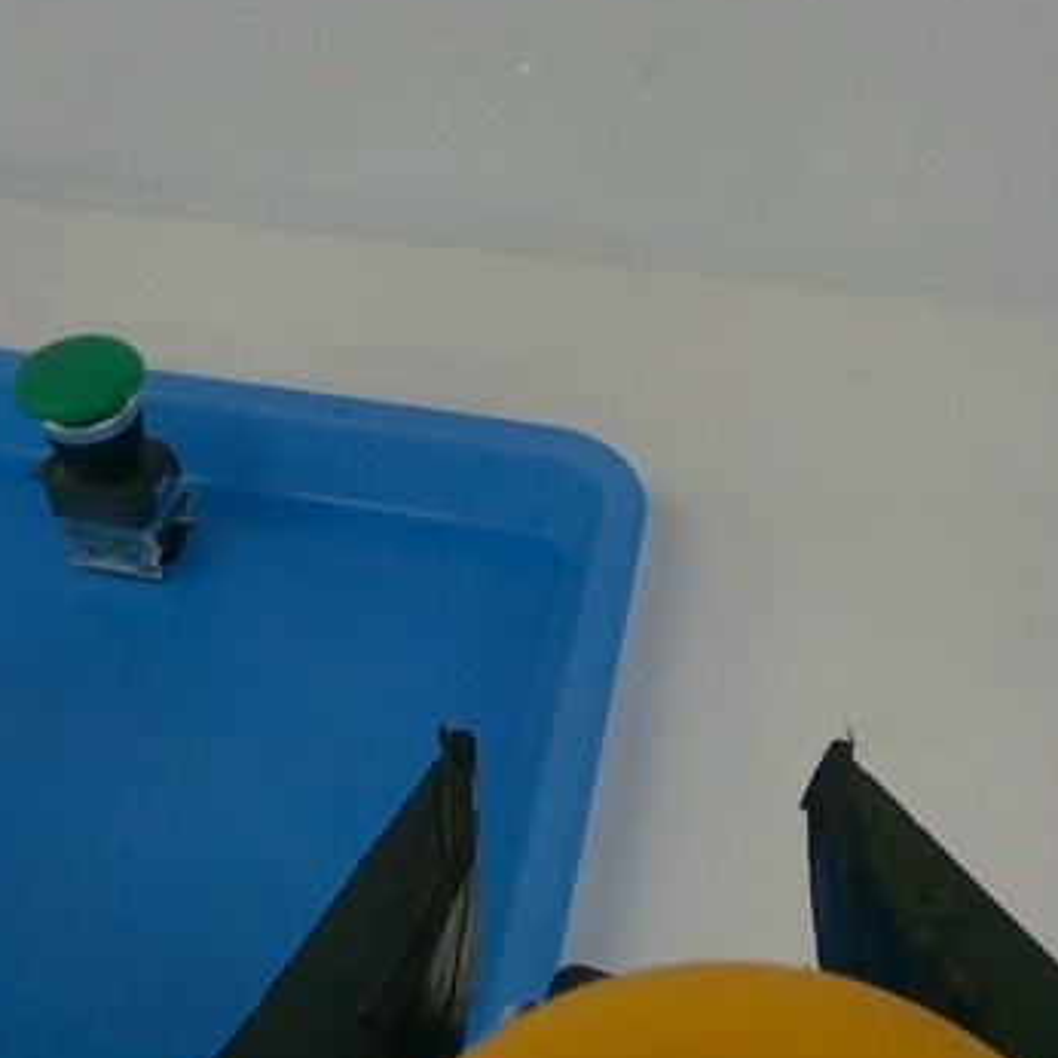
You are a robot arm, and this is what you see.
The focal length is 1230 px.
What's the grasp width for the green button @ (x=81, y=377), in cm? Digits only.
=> 3.6
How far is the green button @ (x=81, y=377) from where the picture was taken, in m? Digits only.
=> 0.356
